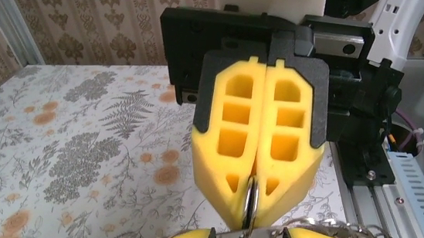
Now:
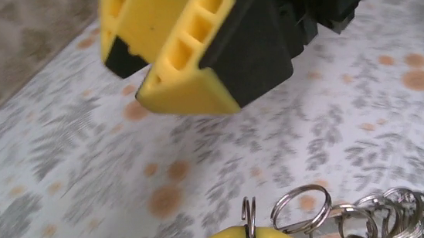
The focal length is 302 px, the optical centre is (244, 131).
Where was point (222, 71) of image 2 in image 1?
moved
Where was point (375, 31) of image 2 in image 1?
hidden
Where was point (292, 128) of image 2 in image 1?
out of view
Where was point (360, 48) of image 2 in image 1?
hidden
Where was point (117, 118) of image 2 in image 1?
out of view
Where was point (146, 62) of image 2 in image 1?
moved
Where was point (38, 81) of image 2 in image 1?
out of view
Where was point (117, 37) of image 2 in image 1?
moved
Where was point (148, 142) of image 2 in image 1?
out of view
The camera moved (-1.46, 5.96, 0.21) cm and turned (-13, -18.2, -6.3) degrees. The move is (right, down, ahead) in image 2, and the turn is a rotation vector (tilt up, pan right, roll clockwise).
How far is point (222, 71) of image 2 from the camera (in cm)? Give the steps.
Same point in image 1: it moved, so can't triangulate
Depth ≈ 10.8 cm
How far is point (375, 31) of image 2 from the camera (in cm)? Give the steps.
Same point in image 1: hidden, so can't triangulate
Depth ≈ 47.6 cm
